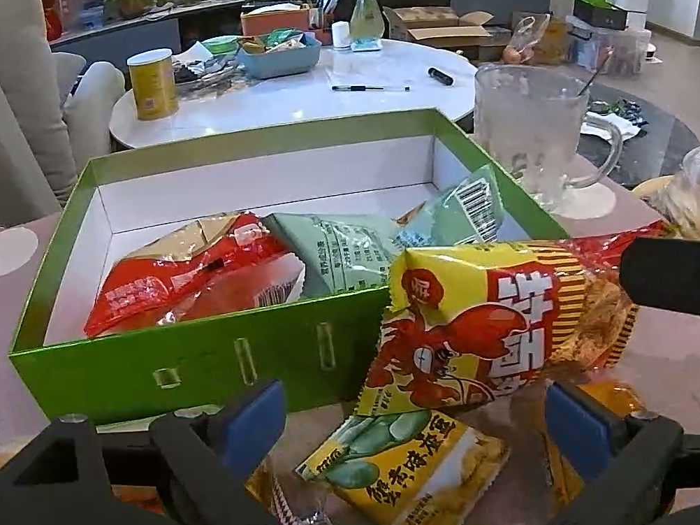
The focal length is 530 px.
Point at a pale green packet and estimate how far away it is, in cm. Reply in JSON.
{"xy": [348, 253], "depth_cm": 23.9}
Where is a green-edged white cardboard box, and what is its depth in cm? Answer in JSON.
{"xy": [383, 161], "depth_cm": 41.7}
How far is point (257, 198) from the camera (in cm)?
39.9
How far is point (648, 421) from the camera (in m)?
0.096
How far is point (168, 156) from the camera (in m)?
0.354
